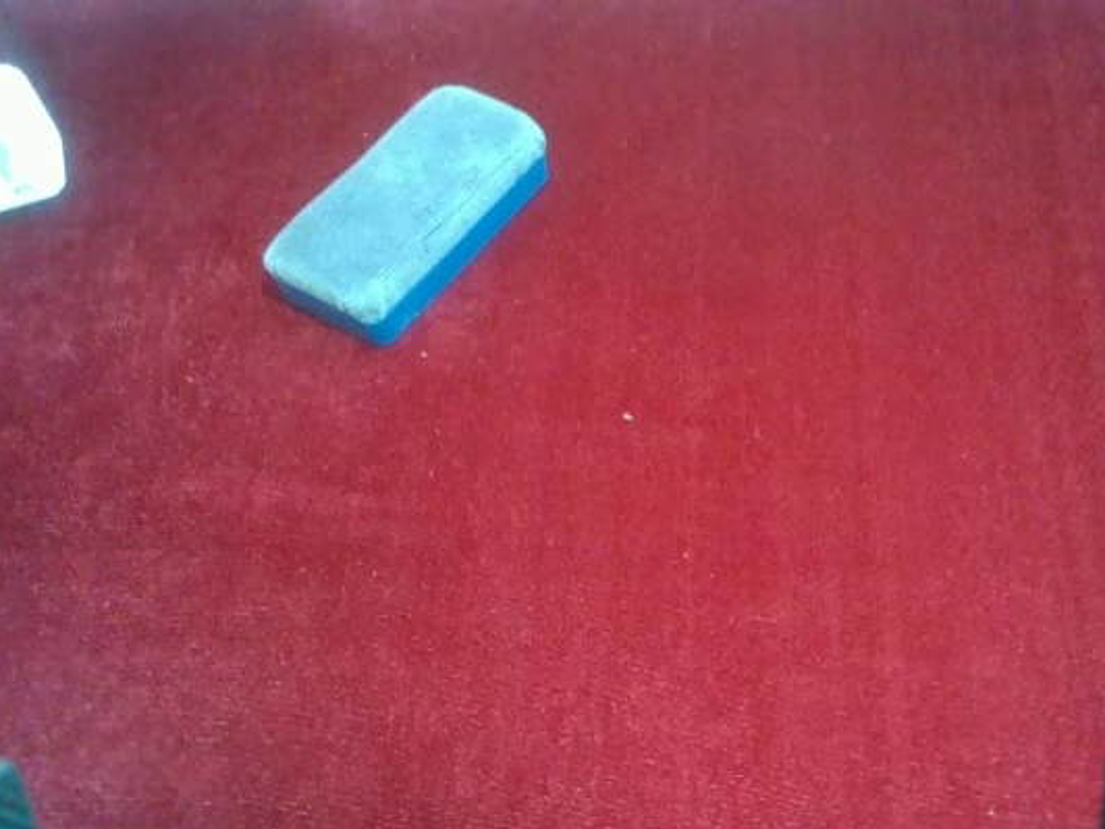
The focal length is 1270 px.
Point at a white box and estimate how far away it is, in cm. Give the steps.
Position in the image: (11, 136)
Edges: (23, 71), (23, 206)
Size in pixels = 206 - 71 = 135 px
Physical size ≈ 5.3 cm
Depth = focal length × physical size / size in pixels = 1270 × 5.3 / 135 = 49.9 cm
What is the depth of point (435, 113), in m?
0.51
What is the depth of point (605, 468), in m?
0.44
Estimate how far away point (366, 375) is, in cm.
47.0
